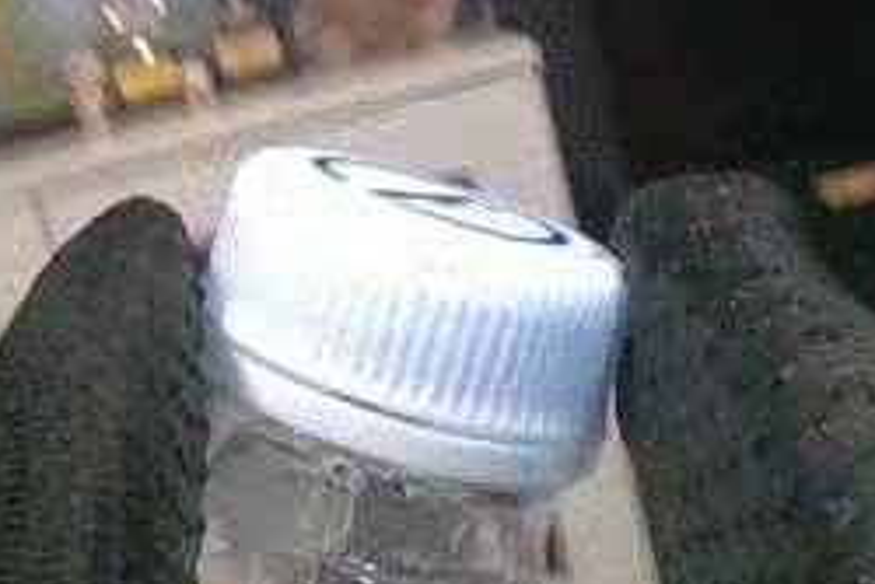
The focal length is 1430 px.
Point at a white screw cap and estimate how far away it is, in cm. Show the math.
Location: (407, 319)
Opposite edges: (211, 269), (614, 375)
Span in the image = sqrt((614 - 211)^2 + (375 - 269)^2) = 417 px
True span: about 2.8 cm
Depth = focal length * true span / span in the image = 1430 * 2.8 / 417 = 9.6 cm
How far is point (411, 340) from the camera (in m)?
0.091
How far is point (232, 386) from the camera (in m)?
0.097
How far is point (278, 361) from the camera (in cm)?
9.4
